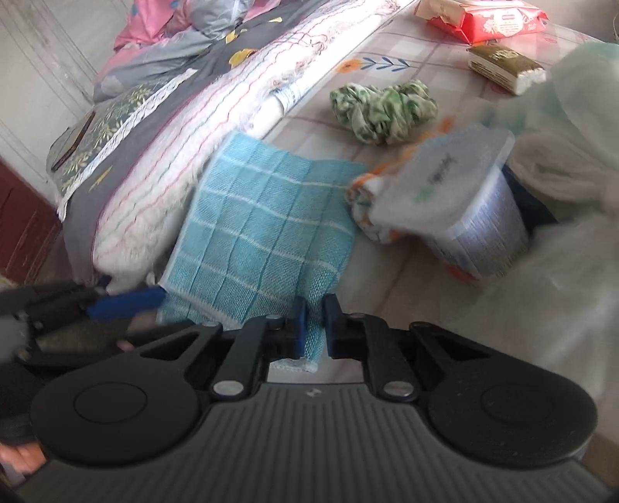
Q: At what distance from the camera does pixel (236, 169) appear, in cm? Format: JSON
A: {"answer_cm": 22.8}
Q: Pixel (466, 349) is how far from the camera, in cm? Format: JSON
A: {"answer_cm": 7.2}
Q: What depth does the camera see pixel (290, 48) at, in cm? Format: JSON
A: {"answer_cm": 27.2}
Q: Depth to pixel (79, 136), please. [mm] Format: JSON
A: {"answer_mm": 403}
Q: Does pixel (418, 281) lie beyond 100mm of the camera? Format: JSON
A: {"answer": true}
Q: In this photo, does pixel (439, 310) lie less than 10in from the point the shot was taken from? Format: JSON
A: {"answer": true}
